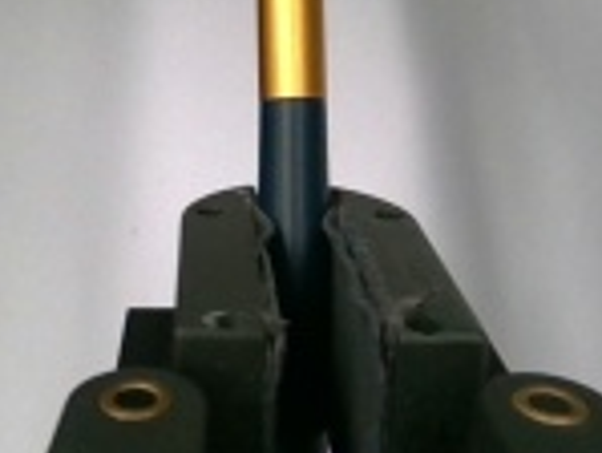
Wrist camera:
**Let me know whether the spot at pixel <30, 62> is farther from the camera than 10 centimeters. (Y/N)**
Y

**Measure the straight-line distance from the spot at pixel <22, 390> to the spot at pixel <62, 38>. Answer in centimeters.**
Around 10.1 centimeters.

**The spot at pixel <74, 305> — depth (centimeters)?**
Depth: 19.7 centimeters.

